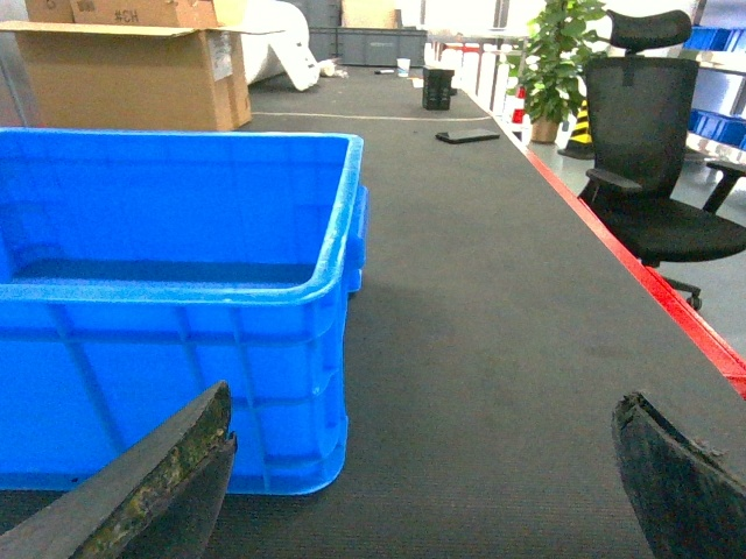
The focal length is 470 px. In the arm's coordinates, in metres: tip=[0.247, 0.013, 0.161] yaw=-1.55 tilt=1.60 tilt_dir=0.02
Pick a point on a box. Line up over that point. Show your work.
Box: at (303, 431)
Spot straight below the gripper: below the picture
Gap right in the picture ~ -0.059 m
Gap up in the picture ~ 0.139 m
Picture right, in the arm's axes = (cos(yaw), sin(yaw)) = (cos(-1.55), sin(-1.55)) = (0.021, -1.000)
Picture up, in the arm's axes = (-sin(yaw), cos(yaw)) = (1.000, 0.021)
Move = gap right * picture right + gap up * picture up = -0.059 * (0.021, -1.000) + 0.139 * (1.000, 0.021) = (0.138, 0.062) m
Target = tip + move = (0.247, 0.013) + (0.138, 0.062) = (0.385, 0.075) m
Distance to move = sqrt(0.138**2 + 0.062**2) = 0.151 m
Already lined up (within 0.02 m)? 0.151 >= 0.02, so no
